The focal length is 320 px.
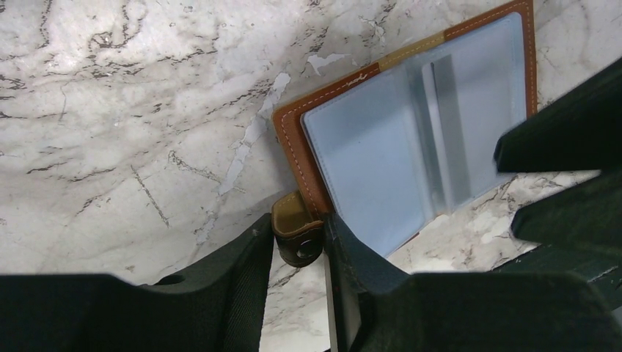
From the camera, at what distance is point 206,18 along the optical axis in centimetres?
12.6

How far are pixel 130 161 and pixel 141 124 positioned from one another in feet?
0.055

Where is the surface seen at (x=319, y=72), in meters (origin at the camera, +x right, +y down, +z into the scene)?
(0.003, -0.050, 0.148)

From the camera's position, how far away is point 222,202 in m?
0.153

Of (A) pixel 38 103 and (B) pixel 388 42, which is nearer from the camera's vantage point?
(A) pixel 38 103

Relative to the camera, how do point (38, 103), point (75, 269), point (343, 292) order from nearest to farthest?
point (343, 292) < point (38, 103) < point (75, 269)

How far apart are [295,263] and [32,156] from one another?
0.114 metres

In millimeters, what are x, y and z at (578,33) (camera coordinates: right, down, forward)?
(163, -90, 194)

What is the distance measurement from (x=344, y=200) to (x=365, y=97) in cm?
4.9

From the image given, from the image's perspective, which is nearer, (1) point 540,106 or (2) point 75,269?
(2) point 75,269

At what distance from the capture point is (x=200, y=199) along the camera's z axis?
149 mm

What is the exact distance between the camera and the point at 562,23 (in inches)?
7.37

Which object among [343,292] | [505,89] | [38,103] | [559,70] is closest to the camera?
[343,292]

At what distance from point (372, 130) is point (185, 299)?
12.3cm

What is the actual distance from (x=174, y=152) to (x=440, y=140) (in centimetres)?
13.3

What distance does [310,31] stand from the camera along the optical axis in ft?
0.463

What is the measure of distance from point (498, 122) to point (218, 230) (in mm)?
164

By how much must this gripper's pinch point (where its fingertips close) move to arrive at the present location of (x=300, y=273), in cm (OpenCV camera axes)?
(-0.1, 3.5, 3.3)

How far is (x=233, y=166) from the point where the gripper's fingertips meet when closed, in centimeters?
3.9

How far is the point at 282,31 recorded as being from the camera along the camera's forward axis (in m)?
0.137

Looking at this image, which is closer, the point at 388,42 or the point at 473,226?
the point at 388,42

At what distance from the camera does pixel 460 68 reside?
161 millimetres

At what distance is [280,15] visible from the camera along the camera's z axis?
135 millimetres

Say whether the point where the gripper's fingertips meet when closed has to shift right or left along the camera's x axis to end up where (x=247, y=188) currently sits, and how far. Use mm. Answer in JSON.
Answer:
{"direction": "left", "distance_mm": 25}

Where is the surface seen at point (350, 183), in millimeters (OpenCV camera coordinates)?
(18, 2, 154)

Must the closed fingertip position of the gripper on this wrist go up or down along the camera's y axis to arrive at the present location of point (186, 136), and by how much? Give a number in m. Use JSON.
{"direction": "up", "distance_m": 0.038}

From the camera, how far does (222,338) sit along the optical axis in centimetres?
6.6
